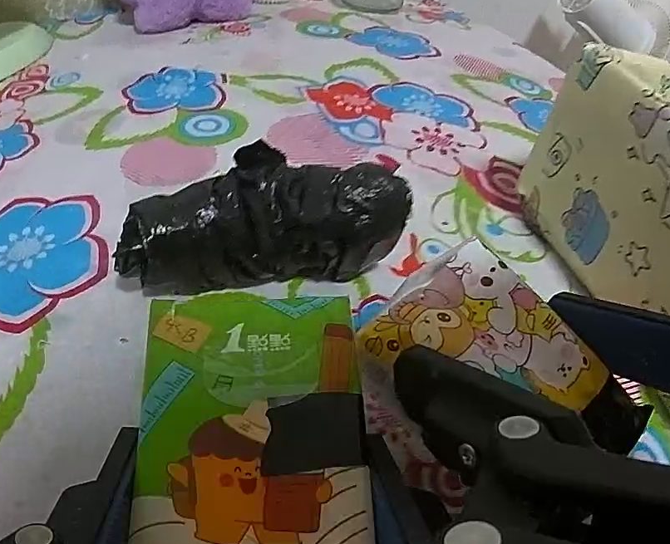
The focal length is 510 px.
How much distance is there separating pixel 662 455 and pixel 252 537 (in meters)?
0.173

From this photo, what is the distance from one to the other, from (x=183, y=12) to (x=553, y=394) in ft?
1.516

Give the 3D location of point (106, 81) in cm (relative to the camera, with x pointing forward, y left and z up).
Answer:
(34.7, 16.9, 15.1)

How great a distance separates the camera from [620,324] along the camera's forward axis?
0.121 meters

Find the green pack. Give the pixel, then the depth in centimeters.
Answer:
(254,436), 10.2 centimeters

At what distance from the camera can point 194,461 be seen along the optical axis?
96 millimetres

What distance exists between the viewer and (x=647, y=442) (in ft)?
0.567

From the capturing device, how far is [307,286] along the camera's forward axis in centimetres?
21.1

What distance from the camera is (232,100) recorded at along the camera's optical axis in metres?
0.330

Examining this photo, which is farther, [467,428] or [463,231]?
[463,231]

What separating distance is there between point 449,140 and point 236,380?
0.251 metres

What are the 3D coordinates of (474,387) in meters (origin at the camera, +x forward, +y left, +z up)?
(0.099, -0.029, -0.023)

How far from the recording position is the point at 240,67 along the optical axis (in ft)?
1.224

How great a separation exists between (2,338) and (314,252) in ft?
0.428

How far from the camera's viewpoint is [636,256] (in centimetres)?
19.0

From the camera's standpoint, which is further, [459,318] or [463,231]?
[463,231]

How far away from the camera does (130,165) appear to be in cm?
26.4
